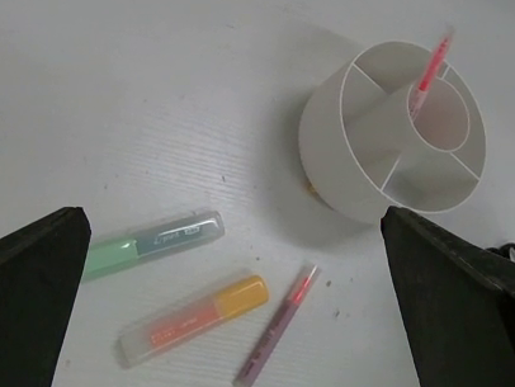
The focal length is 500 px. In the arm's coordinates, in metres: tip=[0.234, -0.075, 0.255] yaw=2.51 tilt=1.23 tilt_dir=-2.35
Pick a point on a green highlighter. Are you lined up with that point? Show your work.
Green highlighter: at (112, 256)
Going straight down, the gripper lands at: (121, 279)
Error right in the image: about -0.011 m
Error up in the image: about 0.015 m
Image right, in the arm's axes = (cos(yaw), sin(yaw)) = (cos(2.51), sin(2.51)) = (-0.807, 0.590)
Image up, in the arm's axes = (-sin(yaw), cos(yaw)) = (-0.590, -0.807)
Move = error right * image right + error up * image up = -0.011 * (-0.807, 0.590) + 0.015 * (-0.590, -0.807) = (0.000, -0.019) m
New position = tip + move = (0.234, -0.075) + (0.000, -0.019) = (0.234, -0.094) m
Distance to move = sqrt(0.000^2 + (-0.019)^2) = 0.019 m
Lined up (within 0.02 m)? 0.019 < 0.02, so yes
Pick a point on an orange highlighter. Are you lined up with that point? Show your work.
Orange highlighter: at (151, 339)
Going straight down, the gripper lands at: (121, 279)
Error right in the image: about 0.023 m
Error up in the image: about -0.043 m
Image right, in the arm's axes = (cos(yaw), sin(yaw)) = (cos(2.51), sin(2.51)) = (-0.807, 0.590)
Image up, in the arm's axes = (-sin(yaw), cos(yaw)) = (-0.590, -0.807)
Move = error right * image right + error up * image up = 0.023 * (-0.807, 0.590) + (-0.043) * (-0.590, -0.807) = (0.007, 0.048) m
New position = tip + move = (0.234, -0.075) + (0.007, 0.048) = (0.241, -0.027) m
Distance to move = sqrt(0.007^2 + 0.048^2) = 0.049 m
Lined up (within 0.02 m)? 0.049 >= 0.02, so no
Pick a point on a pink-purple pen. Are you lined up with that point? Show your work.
Pink-purple pen: at (255, 362)
Going straight down, the gripper lands at: (121, 279)
Error right in the image: about 0.106 m
Error up in the image: about -0.061 m
Image right, in the arm's axes = (cos(yaw), sin(yaw)) = (cos(2.51), sin(2.51)) = (-0.807, 0.590)
Image up, in the arm's axes = (-sin(yaw), cos(yaw)) = (-0.590, -0.807)
Move = error right * image right + error up * image up = 0.106 * (-0.807, 0.590) + (-0.061) * (-0.590, -0.807) = (-0.050, 0.112) m
New position = tip + move = (0.234, -0.075) + (-0.050, 0.112) = (0.184, 0.037) m
Distance to move = sqrt((-0.050)^2 + 0.112^2) = 0.123 m
Lined up (within 0.02 m)? 0.123 >= 0.02, so no
